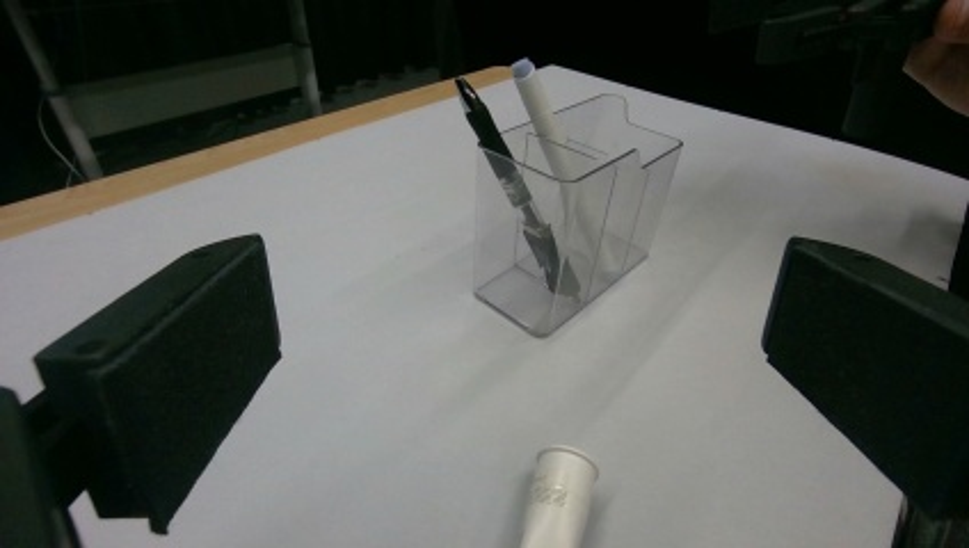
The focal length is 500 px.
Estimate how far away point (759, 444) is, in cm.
24.0
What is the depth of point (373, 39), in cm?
249.0
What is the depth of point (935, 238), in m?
0.388
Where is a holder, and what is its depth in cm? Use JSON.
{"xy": [597, 176], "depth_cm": 24.1}
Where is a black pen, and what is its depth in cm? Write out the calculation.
Position in the image: (535, 231)
Endpoints: (460, 78), (567, 293)
Size in the image = √((567 - 460)² + (293 - 78)²) = 240 px
Real size ≈ 12.5 cm
Distance = focal length · real size / size in the image = 500 · 12.5 / 240 = 26.0 cm
